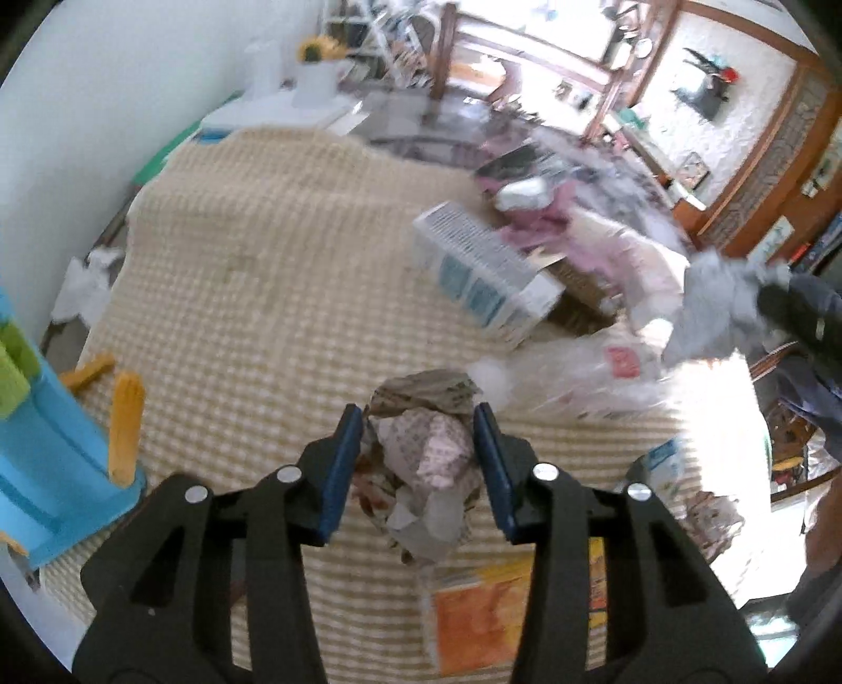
(1) need width of the white carton
Answer in cm.
Solution: approx. 5.6 cm
(2) Compute the depth of the white carton in camera coordinates. Answer in cm.
Solution: approx. 20.5 cm
(3) How far from the camera would you say the checked yellow tablecloth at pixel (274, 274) is in cm?
Solution: approx. 22.6 cm
